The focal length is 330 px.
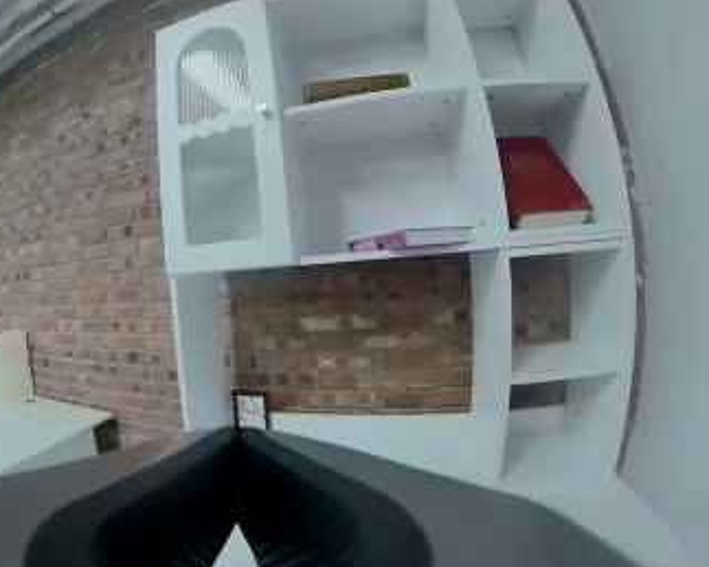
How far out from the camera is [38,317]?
1017mm

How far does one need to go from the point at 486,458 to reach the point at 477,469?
3.2 cm

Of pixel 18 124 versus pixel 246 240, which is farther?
pixel 18 124

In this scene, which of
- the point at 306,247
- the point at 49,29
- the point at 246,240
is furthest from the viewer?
the point at 49,29

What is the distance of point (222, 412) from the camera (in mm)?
886

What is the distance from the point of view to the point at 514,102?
0.71 metres

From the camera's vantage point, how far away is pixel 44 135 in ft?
3.16

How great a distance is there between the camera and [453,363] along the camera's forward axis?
0.98 m

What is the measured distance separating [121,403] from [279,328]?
2.386 feet

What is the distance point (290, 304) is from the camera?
3.206ft

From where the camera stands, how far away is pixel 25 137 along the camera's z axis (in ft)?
3.16

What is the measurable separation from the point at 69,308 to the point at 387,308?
1222mm

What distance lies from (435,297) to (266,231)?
534 mm

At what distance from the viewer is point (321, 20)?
0.74 metres

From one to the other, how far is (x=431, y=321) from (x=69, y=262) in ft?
4.42

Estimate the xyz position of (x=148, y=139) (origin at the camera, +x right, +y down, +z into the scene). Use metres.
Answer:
(-0.702, -0.523, 0.957)

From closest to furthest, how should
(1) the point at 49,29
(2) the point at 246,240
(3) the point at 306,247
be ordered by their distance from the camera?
1. (2) the point at 246,240
2. (3) the point at 306,247
3. (1) the point at 49,29

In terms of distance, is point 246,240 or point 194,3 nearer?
point 246,240

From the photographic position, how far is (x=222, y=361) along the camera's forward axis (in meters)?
0.91

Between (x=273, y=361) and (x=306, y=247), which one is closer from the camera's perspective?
(x=306, y=247)

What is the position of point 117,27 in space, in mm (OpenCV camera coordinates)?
(-908, -1105, 928)

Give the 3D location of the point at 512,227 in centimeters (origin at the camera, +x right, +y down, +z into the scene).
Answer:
(33.7, -11.3, 71.5)

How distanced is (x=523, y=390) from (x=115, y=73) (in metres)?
1.81
